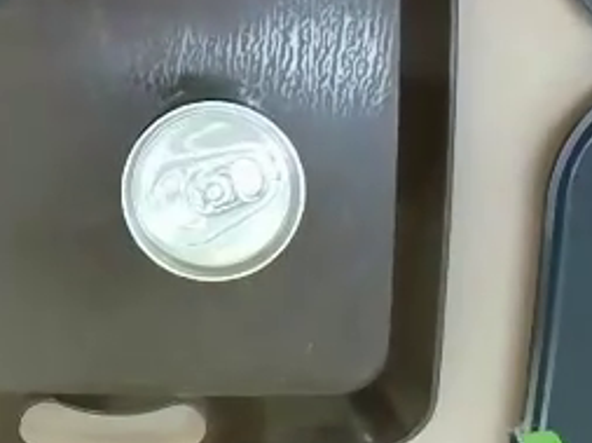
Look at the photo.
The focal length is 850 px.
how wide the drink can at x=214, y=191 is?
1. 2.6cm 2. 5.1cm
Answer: 2. 5.1cm
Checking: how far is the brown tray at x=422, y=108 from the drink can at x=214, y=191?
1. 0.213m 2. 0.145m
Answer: 2. 0.145m
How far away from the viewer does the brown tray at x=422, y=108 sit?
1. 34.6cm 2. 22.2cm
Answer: 1. 34.6cm
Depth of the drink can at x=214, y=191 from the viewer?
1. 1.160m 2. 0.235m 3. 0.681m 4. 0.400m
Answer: 2. 0.235m
